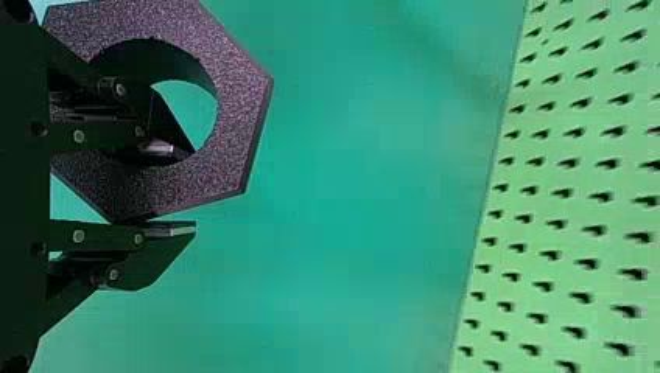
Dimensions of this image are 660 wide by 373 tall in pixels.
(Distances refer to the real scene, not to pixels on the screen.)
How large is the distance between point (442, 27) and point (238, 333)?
1.794 ft

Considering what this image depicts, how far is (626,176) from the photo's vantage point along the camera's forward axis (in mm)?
472

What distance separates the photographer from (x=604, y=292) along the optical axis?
0.462 metres

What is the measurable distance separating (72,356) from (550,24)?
865 millimetres

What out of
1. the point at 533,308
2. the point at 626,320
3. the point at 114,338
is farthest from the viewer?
the point at 533,308

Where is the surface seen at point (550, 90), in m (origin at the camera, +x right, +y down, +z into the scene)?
(0.381, -0.173, 0.581)

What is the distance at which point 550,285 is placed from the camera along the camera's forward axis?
523mm

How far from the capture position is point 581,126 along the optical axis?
53.0cm

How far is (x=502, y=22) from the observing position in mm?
614

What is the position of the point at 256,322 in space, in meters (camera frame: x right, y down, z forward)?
(-0.099, 0.175, 0.440)

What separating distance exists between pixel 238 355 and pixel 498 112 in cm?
60.1

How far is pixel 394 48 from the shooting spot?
1.615 feet

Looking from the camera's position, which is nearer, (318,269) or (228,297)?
(228,297)

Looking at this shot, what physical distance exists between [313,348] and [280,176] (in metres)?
0.255

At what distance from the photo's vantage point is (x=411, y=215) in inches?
21.35

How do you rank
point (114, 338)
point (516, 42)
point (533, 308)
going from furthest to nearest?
1. point (516, 42)
2. point (533, 308)
3. point (114, 338)

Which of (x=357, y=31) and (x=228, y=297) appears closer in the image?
(x=228, y=297)

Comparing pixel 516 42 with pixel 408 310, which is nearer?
pixel 408 310

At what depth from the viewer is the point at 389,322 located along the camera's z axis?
0.542 meters

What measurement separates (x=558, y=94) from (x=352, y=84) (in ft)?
1.224

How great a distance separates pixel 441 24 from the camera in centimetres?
53.3

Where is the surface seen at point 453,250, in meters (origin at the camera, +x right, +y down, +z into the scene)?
(0.218, 0.110, 0.600)

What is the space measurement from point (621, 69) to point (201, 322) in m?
0.703
